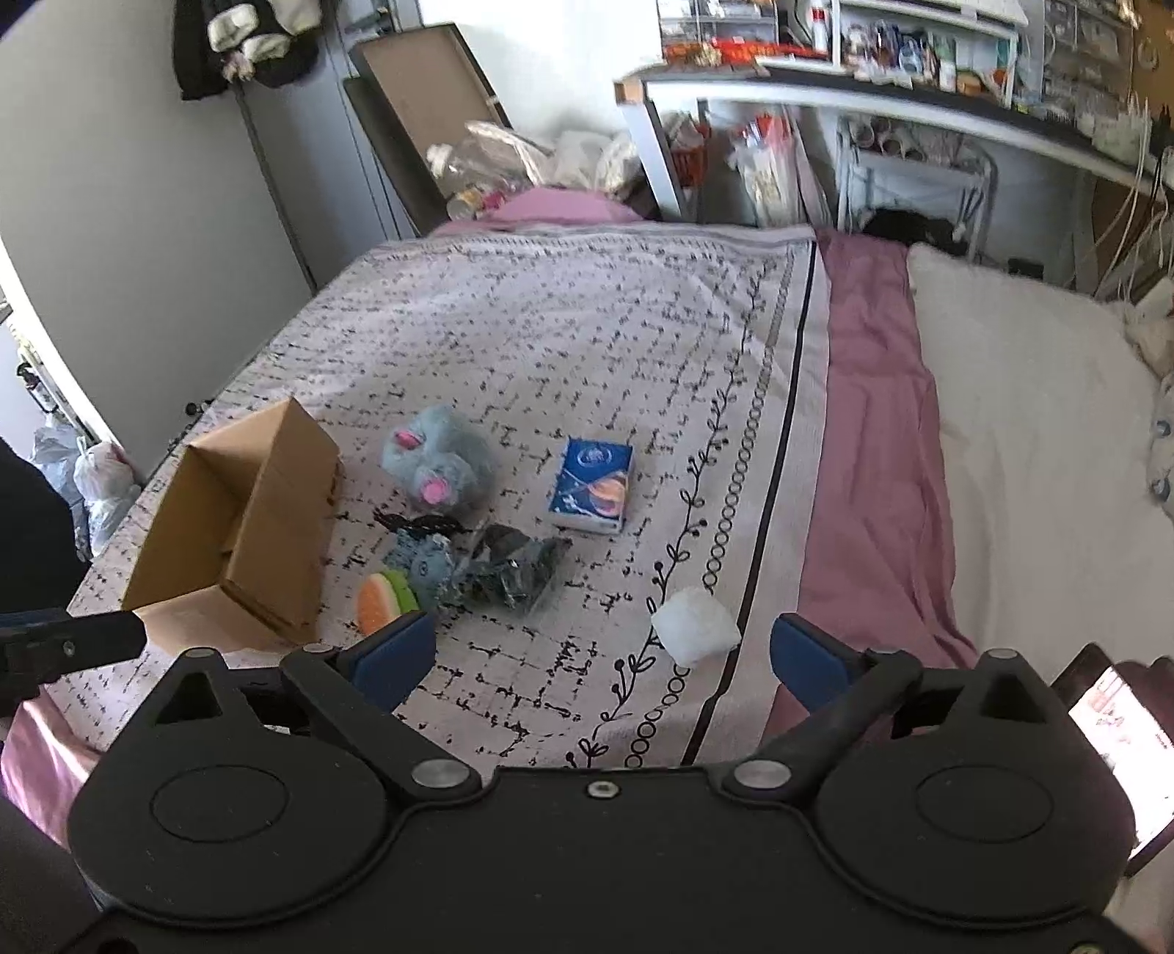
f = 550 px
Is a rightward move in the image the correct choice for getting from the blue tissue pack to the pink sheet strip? yes
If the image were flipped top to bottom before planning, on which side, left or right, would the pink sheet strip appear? right
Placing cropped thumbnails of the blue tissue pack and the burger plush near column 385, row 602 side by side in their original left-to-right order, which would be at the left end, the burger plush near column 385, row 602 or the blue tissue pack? the burger plush
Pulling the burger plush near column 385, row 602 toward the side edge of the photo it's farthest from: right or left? right
